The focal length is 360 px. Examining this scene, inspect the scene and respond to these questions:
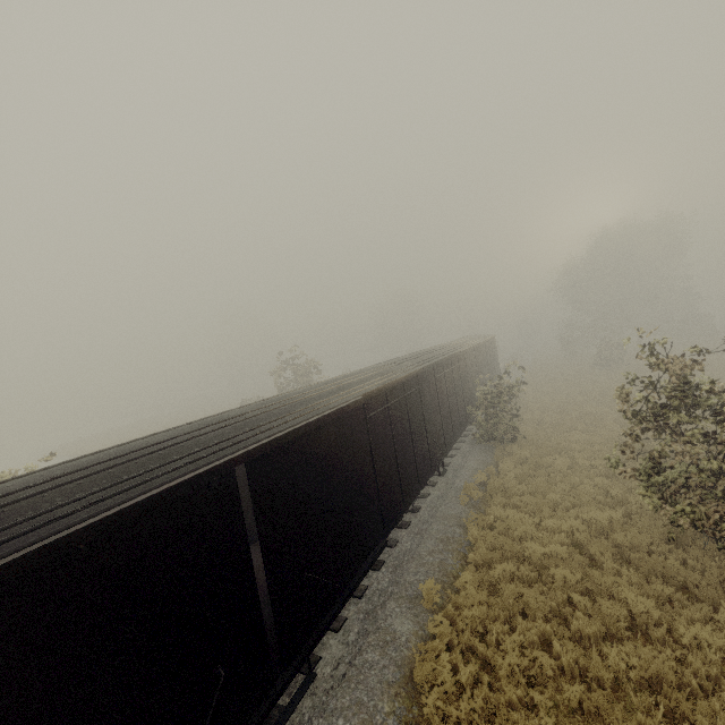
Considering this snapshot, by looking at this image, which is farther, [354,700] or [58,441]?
[58,441]

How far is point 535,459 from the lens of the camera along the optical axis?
50.4 ft

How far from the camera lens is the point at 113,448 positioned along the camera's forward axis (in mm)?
5754

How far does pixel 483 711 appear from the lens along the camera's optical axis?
6031 millimetres

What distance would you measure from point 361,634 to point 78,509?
657 centimetres

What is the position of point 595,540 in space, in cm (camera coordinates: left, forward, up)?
(-633, 985, -485)

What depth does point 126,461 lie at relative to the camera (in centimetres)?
482

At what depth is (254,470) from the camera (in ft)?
18.0

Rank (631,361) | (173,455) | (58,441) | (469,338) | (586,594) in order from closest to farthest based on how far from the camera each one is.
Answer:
1. (173,455)
2. (586,594)
3. (469,338)
4. (631,361)
5. (58,441)

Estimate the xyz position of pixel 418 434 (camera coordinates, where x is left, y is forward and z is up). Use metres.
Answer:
(-1.82, 11.75, -2.33)

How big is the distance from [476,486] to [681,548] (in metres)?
5.93

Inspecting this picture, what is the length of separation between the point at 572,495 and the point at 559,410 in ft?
38.2

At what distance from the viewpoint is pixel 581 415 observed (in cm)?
2141

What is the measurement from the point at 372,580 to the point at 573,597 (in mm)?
4615

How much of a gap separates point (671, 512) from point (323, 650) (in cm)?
795

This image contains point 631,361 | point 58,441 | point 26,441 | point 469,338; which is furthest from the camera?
point 26,441

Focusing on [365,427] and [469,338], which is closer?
[365,427]

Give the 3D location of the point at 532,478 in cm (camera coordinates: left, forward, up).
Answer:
(-693, 1474, -472)

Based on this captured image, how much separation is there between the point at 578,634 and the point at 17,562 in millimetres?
9255

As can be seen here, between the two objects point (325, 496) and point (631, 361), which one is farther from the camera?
point (631, 361)
